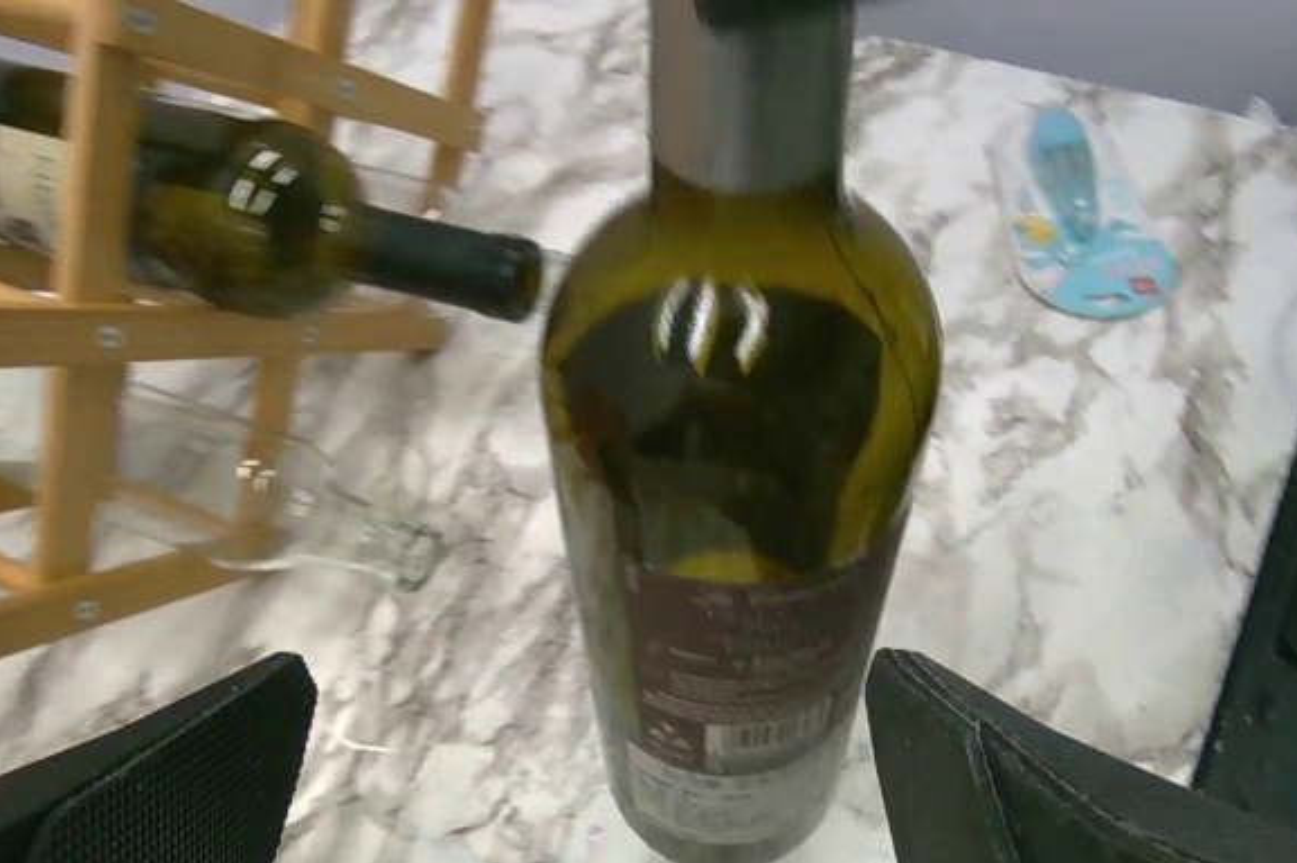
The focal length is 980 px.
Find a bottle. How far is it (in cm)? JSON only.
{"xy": [740, 353], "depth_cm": 15.6}
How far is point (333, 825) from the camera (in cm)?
40.1
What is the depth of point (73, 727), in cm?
43.7
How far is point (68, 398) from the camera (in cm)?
34.1
